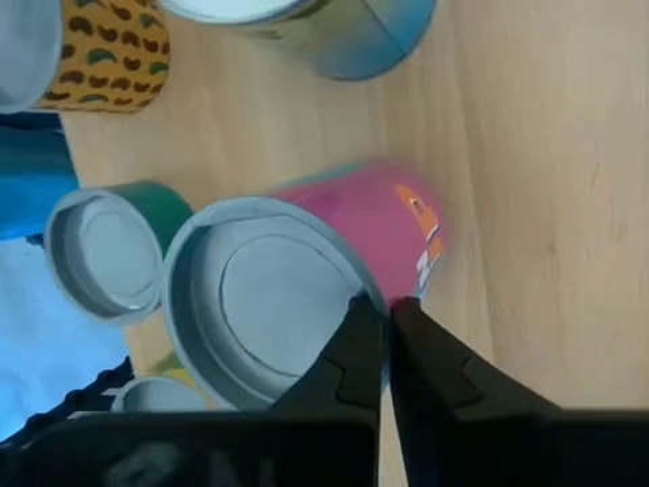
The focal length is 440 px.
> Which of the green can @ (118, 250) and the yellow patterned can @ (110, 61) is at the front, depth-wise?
The yellow patterned can is closest.
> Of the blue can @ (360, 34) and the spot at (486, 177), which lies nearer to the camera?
The blue can @ (360, 34) is closest.
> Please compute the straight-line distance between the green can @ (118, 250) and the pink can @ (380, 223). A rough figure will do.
Approximately 15 centimetres.
